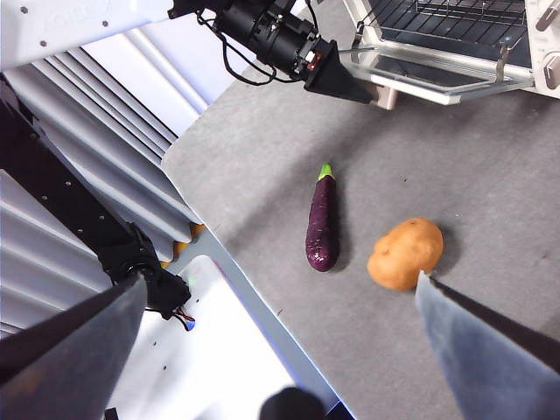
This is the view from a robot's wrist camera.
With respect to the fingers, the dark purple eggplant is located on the right.
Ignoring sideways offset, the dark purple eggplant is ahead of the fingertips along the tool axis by 35 centimetres.
